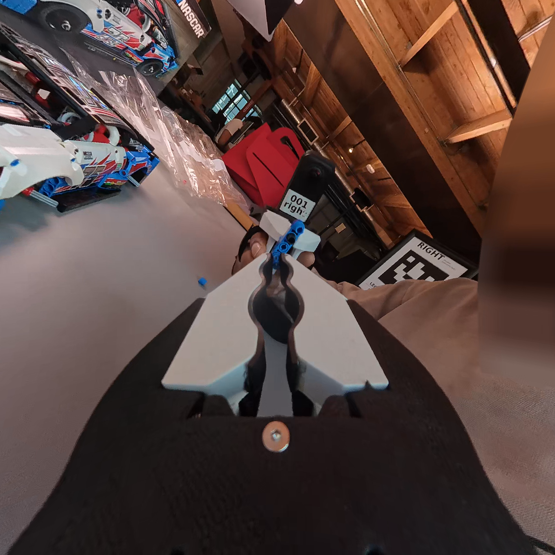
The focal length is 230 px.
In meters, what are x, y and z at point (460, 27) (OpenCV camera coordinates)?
(1.977, -2.708, 2.517)

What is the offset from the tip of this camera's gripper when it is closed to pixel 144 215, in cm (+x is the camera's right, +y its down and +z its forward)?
(-16.7, -6.3, 13.8)

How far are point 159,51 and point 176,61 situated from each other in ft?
0.141

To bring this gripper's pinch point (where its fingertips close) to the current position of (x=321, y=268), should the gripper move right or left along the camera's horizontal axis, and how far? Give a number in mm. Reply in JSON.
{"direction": "right", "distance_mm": 311}

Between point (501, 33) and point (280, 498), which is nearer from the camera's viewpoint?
point (280, 498)

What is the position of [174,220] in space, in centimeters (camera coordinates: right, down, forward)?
(-15.6, -8.7, 35.3)

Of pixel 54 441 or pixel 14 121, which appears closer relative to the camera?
pixel 54 441

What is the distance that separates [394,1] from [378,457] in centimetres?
477.3

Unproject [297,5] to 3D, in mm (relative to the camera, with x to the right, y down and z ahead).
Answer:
(272, -3619, 3103)

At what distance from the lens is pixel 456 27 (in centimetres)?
255.1

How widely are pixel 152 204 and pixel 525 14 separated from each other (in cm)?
367.3

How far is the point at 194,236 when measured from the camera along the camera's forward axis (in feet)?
1.219

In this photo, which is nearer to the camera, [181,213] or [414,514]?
[414,514]

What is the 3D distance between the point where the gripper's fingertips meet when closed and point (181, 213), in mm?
301

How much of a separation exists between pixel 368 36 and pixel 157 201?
4403mm

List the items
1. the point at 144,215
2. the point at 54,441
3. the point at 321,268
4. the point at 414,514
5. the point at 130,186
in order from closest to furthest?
the point at 414,514 → the point at 54,441 → the point at 144,215 → the point at 130,186 → the point at 321,268

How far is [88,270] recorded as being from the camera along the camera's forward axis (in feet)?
0.570

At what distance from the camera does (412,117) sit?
11.243 feet

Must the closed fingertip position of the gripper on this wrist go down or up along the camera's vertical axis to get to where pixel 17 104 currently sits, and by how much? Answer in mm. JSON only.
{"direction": "up", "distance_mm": 100}

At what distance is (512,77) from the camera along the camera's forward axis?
206.2 cm

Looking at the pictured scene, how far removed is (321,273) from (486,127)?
3.012 meters

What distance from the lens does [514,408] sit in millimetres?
199

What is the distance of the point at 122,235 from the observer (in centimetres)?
23.2

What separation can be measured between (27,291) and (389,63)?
4588 mm

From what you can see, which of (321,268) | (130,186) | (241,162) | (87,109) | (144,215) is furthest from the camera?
(321,268)

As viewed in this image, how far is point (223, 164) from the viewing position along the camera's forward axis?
0.653m

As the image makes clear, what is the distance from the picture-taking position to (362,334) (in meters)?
0.080
